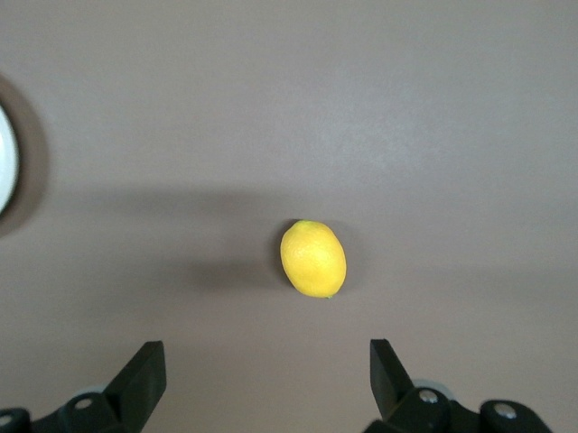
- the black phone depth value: not in frame
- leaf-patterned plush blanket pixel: not in the image
- point (461, 368) observed depth: 405 mm
- lemon position in the image: (312, 259)
- point (408, 67) depth from viewpoint: 358 mm
